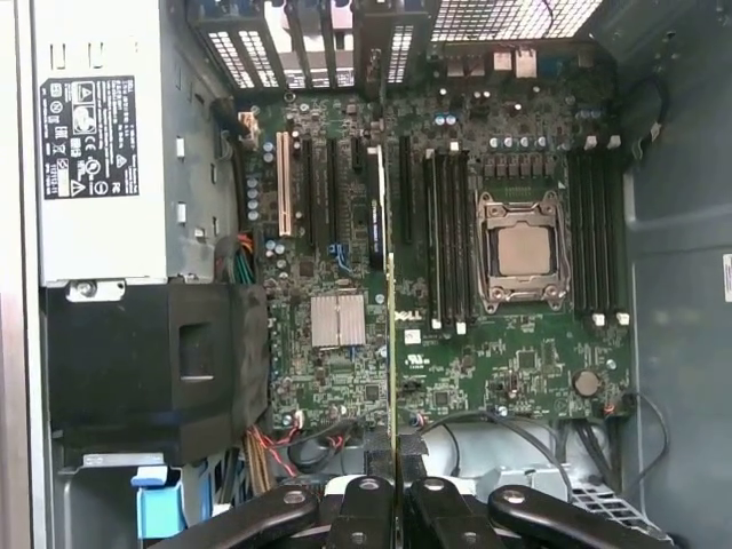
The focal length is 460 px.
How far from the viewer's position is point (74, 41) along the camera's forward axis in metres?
0.237

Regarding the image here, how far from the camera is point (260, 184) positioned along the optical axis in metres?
0.382

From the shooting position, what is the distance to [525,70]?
35.8 centimetres

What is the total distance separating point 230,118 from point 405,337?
22.0 cm

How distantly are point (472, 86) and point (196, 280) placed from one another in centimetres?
27.7

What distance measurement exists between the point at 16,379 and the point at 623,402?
0.432 m

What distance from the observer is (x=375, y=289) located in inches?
15.15

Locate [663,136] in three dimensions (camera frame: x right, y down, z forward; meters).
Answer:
(0.227, -0.109, 0.339)

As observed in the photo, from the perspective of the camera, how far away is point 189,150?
279 millimetres

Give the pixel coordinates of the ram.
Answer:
(389, 342)

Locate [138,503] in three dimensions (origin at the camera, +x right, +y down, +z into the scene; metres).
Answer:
(-0.123, 0.122, 0.245)

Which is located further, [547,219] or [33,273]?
[547,219]

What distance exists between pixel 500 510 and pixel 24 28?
309 mm

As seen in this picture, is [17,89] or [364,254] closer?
[17,89]

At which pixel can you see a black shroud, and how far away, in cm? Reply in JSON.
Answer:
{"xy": [160, 355], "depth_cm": 23.5}

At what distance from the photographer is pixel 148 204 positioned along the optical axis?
0.783 ft

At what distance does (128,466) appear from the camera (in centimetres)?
24.7

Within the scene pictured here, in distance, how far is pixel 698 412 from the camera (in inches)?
12.32
